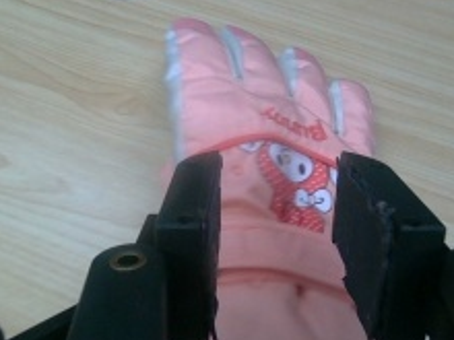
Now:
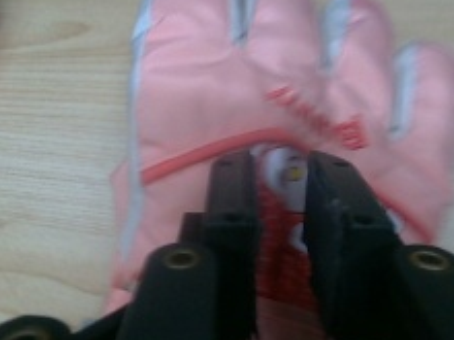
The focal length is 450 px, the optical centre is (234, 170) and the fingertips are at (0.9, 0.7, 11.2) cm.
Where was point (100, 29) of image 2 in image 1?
[16, 169]
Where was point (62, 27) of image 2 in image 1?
out of view
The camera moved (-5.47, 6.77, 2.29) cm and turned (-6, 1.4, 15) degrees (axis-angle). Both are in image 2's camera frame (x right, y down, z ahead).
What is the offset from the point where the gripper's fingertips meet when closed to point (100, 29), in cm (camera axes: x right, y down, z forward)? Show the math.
Same point in image 1: (16, 169)
Lens distortion: small
Corrected for the turn = (16, 169) rotated by (6, -1.4, -15) degrees = (4, 181)
Parallax in y = 181 - 29 = 152 px
Pixels from centre = 181 - 170 = 11 px
Depth = (focal length * move down - pixels from centre * move ahead) / parallax = (450 * 6.77 - 11 * 2.29) / 152 = (3046.5 - 25.19) / 152 = 3021.31 / 152 = 19.9 cm
Right of the camera = (x - centre x) * depth / focal length = (100 - 234) * 19.9 / 450 = -5.9 cm
Down from the camera = (y - centre y) * depth / focal length = (29 - 170) * 19.9 / 450 = -6.2 cm
Offset = (right, down, depth) - fingertips = (-5.9, -6.2, 19.9) - (0.9, 0.7, 11.2) = (-6.8, -6.9, 8.7) cm
If I closed now, would that point be between the fingertips? no
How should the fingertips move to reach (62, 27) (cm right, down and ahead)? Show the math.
Same point in image 1: out of view, so can't triangulate
Estimated depth ~ 20.1 cm
Right of the camera = (x - centre x) * depth / focal length = (62 - 234) * 20.1 / 450 = -7.7 cm
Down from the camera = (y - centre y) * depth / focal length = (27 - 170) * 20.1 / 450 = -6.4 cm
Offset = (right, down, depth) - fingertips = (-7.7, -6.4, 20.1) - (0.9, 0.7, 11.2) = (-8.6, -7.1, 8.9) cm
If I closed now, would that point be between the fingertips? no
